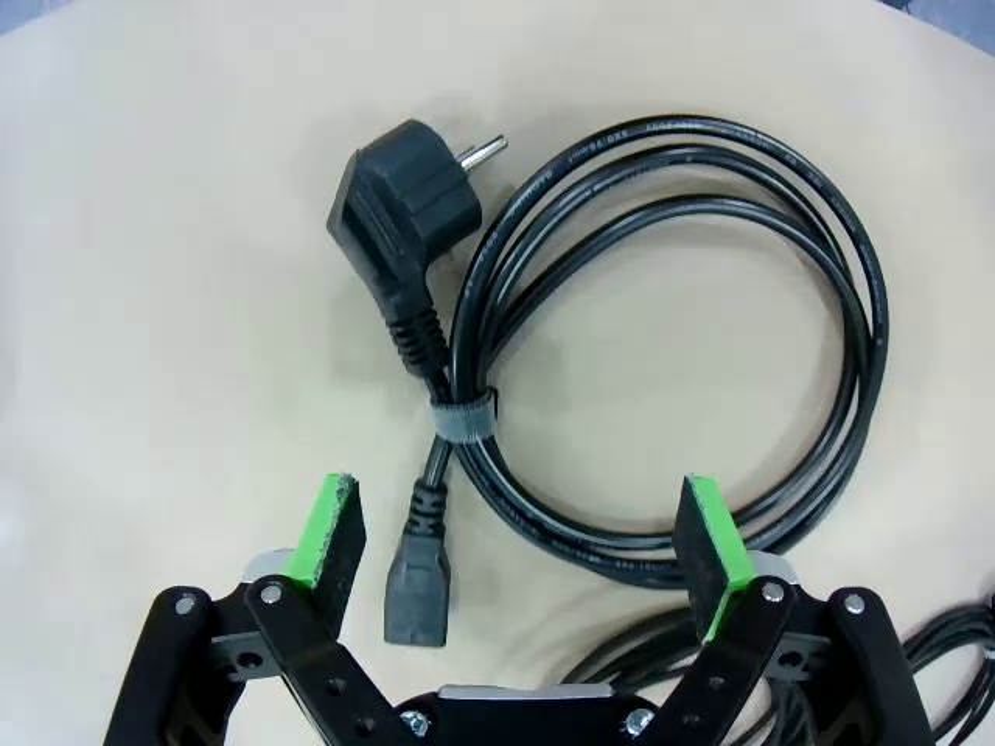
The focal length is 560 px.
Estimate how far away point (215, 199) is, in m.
0.163
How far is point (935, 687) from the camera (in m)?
0.235
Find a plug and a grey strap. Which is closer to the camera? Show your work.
Plug: at (415, 602), depth ≈ 18.4 cm
Grey strap: at (460, 423), depth ≈ 16.2 cm
Compare the depths: 16.2 < 18.4
Closer: grey strap
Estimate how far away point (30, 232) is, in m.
0.162
